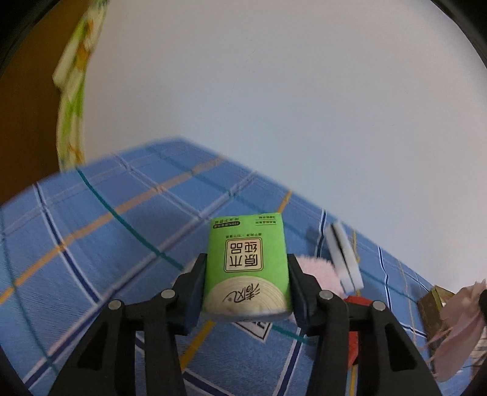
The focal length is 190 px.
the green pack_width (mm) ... 44
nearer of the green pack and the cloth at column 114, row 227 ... green pack
